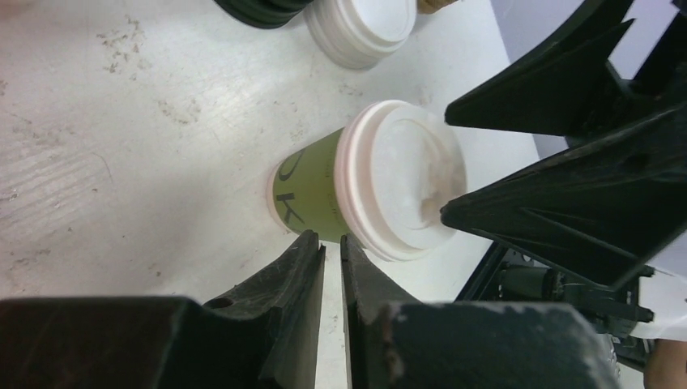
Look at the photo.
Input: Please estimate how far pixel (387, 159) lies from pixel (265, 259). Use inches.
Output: Approximately 5.2 in.
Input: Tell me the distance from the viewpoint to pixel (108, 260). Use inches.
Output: It's roughly 7.7 in from the lens.
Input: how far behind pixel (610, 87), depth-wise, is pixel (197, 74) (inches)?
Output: 1.8 in, approximately.
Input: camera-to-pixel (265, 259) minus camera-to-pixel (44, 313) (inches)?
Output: Around 8.8 in deeper.
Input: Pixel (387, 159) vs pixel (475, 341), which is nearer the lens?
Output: Looks like pixel (475, 341).
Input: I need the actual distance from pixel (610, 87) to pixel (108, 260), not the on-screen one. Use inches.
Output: That's roughly 11.5 in.
